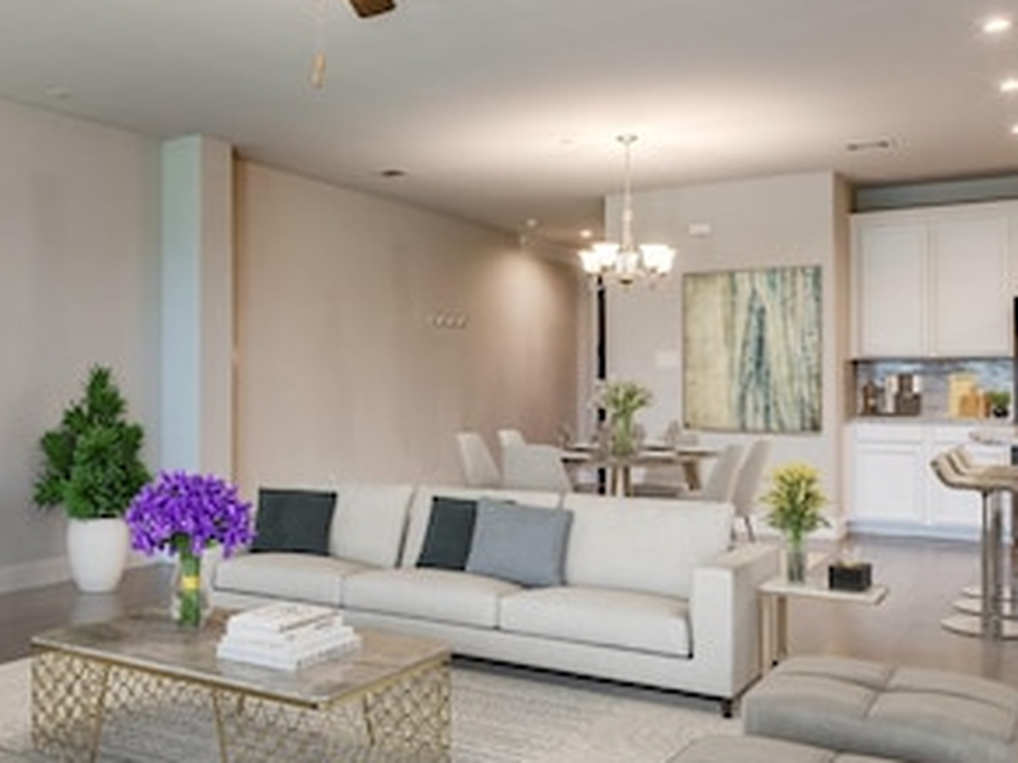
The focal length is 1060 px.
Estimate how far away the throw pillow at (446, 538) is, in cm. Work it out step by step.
Opposite edges: (453, 496), (441, 571)
Real size ≈ 34.8 cm
Size in the image = √((453 - 441)² + (571 - 496)²) = 76 px
Distance = focal length · real size / size in the image = 1060 · 34.8 / 76 = 485.4 cm
